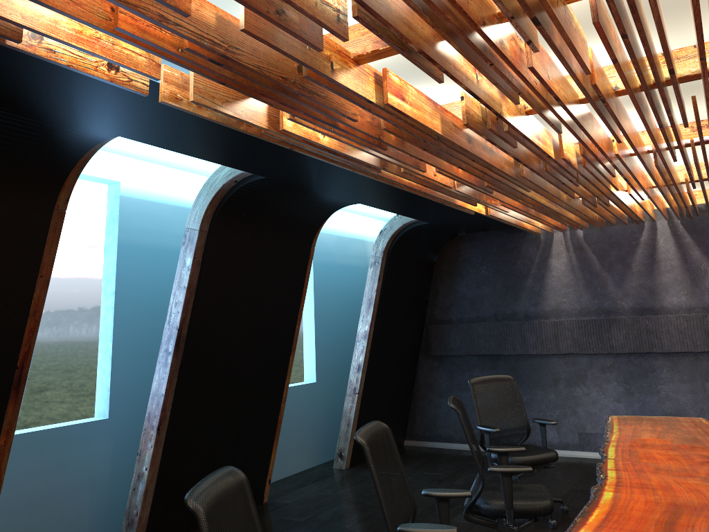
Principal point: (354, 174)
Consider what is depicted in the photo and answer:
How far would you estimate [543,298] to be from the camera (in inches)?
333

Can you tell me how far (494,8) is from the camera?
105 inches

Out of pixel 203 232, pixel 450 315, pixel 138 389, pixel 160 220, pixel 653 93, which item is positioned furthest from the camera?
pixel 450 315

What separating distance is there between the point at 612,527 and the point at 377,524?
3.32 meters

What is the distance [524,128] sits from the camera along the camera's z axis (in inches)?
152

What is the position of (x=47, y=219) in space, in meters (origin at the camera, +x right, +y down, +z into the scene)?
(-2.08, 0.31, 4.11)

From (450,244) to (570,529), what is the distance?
656 cm

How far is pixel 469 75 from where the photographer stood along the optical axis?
3093mm

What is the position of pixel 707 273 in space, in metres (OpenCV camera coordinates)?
(4.36, 1.22, 7.51)

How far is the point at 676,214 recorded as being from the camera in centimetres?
724

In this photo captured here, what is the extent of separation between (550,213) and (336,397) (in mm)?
4142

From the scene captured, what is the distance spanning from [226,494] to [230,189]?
3.14 metres

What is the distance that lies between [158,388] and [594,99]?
419 cm

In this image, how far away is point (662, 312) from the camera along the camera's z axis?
768 cm

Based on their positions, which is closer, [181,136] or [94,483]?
[181,136]

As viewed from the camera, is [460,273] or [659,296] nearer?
[659,296]

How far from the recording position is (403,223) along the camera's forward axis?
798 centimetres

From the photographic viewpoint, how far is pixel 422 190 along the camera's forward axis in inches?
214

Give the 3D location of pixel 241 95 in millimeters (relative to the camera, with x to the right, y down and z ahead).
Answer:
(-624, -437, 3366)

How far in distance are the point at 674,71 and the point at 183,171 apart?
5266 mm

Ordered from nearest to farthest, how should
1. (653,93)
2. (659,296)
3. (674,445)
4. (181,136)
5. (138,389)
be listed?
(653,93) < (181,136) < (674,445) < (138,389) < (659,296)

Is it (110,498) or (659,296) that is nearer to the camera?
(110,498)

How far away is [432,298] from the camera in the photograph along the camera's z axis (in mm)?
9337
